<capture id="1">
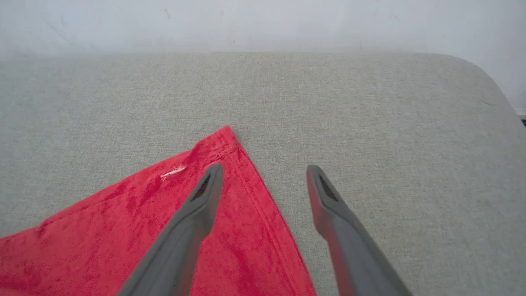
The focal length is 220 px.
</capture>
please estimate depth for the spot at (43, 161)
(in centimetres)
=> 25.1cm
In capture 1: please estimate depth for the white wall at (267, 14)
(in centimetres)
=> 41.0cm
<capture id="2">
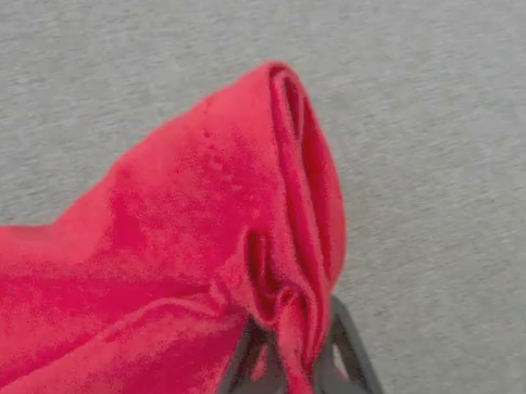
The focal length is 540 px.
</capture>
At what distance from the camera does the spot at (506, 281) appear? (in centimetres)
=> 19.4cm
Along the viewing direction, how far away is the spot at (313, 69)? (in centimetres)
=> 22.8cm
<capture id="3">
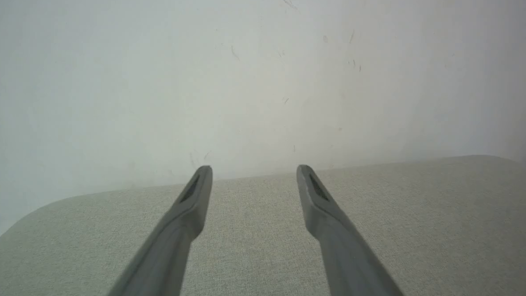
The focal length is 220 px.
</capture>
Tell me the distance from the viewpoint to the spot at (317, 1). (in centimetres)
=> 44.2cm
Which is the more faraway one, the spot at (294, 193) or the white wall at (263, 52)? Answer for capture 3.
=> the white wall at (263, 52)
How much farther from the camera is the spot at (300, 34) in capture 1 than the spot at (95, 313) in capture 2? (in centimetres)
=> 29.8cm
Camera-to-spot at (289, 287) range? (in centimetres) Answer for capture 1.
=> 18.6cm
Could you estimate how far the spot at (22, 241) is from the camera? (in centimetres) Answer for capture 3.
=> 29.9cm
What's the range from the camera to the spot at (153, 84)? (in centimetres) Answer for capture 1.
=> 31.1cm
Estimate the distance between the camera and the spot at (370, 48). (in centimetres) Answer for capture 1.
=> 45.9cm
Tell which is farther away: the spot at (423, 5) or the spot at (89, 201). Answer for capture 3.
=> the spot at (423, 5)
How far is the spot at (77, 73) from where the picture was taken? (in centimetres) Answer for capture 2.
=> 21.7cm
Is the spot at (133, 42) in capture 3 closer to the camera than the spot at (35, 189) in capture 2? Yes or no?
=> no
